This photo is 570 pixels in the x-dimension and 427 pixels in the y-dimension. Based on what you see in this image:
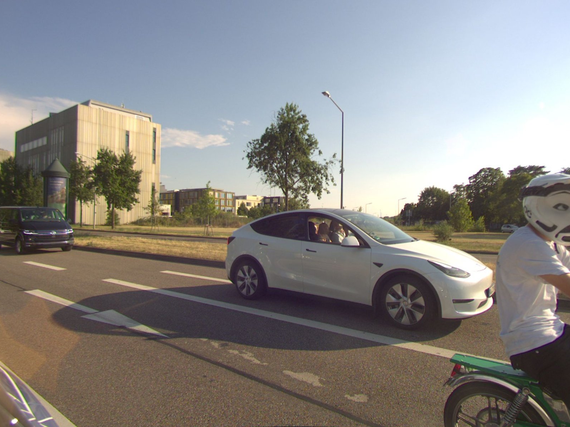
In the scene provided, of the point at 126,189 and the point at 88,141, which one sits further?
the point at 88,141

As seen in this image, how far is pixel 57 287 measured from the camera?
25.8 feet

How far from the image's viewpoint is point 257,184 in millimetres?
29562

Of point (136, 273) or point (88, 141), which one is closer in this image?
point (136, 273)

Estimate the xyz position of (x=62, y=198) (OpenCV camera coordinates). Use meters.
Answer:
(-15.23, -1.03, 25.03)

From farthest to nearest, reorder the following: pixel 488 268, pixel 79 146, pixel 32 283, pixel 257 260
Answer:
pixel 79 146
pixel 32 283
pixel 257 260
pixel 488 268

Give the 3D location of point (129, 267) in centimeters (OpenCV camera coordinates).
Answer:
(-471, 159, 1098)

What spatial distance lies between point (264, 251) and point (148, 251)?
9444 mm

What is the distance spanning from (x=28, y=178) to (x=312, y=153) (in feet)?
229

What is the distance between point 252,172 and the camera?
31.9 m

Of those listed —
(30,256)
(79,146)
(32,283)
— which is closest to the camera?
(32,283)

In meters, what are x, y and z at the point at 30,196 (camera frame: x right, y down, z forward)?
(-45.33, -3.03, 65.32)

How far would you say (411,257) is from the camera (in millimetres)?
4554

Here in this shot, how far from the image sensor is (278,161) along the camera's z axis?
1192 inches

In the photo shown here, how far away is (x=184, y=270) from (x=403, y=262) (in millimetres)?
7062

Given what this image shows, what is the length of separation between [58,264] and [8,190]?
243 ft

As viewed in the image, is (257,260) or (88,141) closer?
(257,260)

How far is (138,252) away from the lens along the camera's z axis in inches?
544

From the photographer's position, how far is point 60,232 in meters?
15.7

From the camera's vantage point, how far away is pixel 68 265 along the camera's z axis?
11.6m

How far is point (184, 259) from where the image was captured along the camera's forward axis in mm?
11715

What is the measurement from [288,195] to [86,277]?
855 inches

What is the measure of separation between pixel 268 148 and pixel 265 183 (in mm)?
4652
